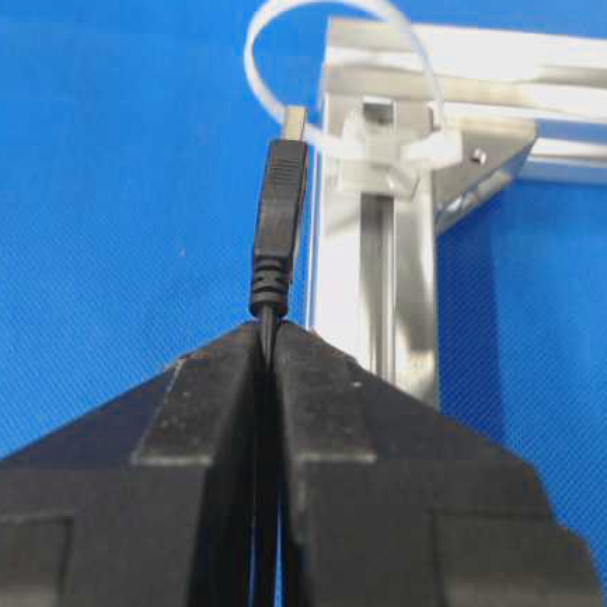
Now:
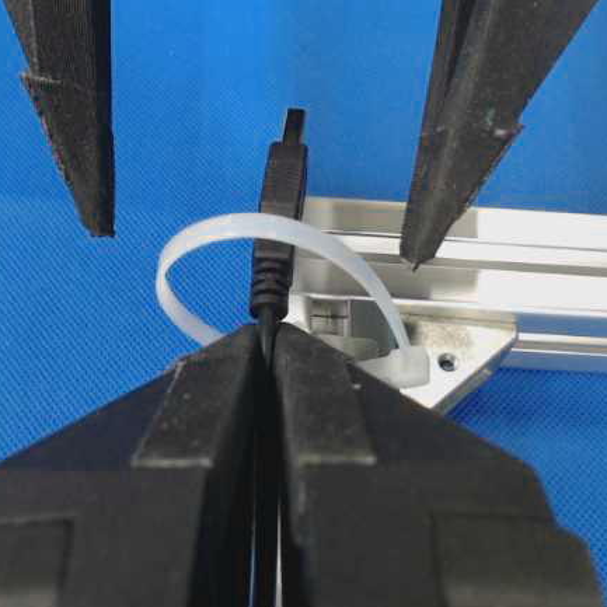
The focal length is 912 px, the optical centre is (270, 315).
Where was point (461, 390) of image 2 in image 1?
[487, 182]
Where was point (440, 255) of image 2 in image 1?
[473, 72]
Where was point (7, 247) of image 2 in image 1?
[100, 72]
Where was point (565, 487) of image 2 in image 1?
[571, 273]
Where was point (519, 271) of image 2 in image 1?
[540, 86]
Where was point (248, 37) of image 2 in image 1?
out of view
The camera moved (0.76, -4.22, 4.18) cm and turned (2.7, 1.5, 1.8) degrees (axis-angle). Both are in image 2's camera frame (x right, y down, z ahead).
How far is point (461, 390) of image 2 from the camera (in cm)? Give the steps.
In image 1: (487, 182)
Lens distortion: small
With the camera's turn undone = (487, 182) rotated by (-2.7, -1.5, -1.8) degrees = (457, 220)
Shift in y = 220 − 390 = -170 px
Pixels from centre = 220 − 315 = -95 px
Depth = (focal length × move down − pixels from centre × move ahead) / shift = (912 × (-4.22) − (-95) × 4.18) / (-170) = (-3848.64 − (-397.1)) / (-170) = -3451.54 / (-170) = 20.3 cm
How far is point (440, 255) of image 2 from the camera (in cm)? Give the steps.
In image 1: (473, 72)
Lens distortion: small
With the camera's turn undone = (473, 72) rotated by (-2.7, -1.5, -1.8) degrees = (439, 113)
Shift in y = 113 − 255 = -142 px
Pixels from centre = 113 − 315 = -202 px
Depth = (focal length × move down − pixels from centre × move ahead) / shift = (912 × (-4.22) − (-202) × 4.18) / (-142) = (-3848.64 − (-844.36)) / (-142) = -3004.28 / (-142) = 21.2 cm
